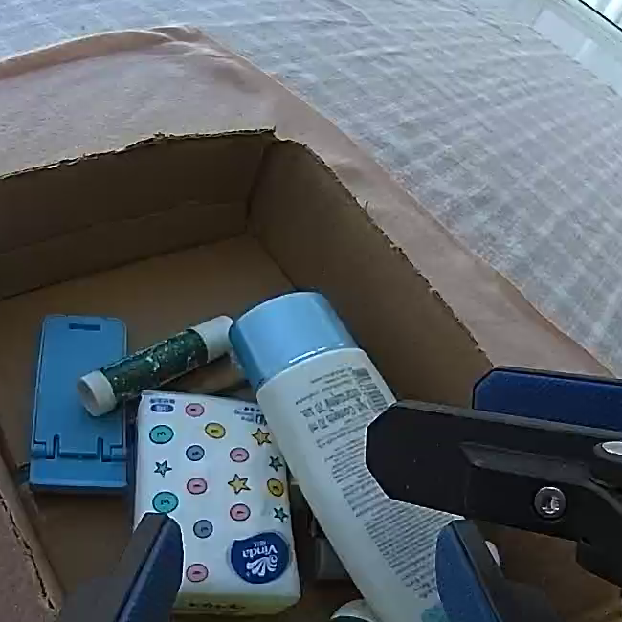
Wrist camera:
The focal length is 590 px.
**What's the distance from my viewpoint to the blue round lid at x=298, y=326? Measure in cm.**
The camera is 21.0 centimetres from the blue round lid at x=298, y=326.

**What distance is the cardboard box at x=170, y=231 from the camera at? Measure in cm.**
Roughly 26.6 centimetres.

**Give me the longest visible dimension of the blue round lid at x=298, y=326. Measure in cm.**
Around 4.0 centimetres, longest side.

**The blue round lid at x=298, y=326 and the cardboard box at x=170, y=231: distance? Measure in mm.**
About 98 millimetres.

